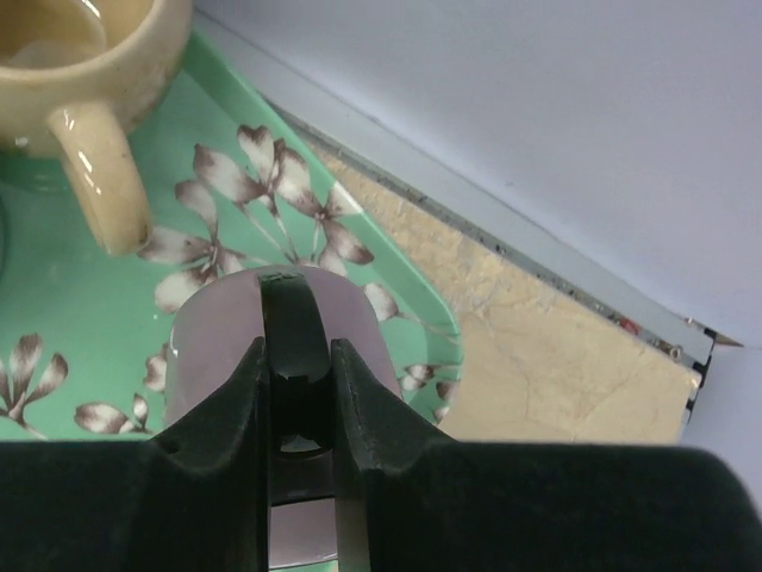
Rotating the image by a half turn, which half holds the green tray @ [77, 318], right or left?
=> Right.
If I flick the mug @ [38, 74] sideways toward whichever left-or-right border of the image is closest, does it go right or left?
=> Left.
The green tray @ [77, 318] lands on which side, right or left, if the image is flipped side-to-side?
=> Right.
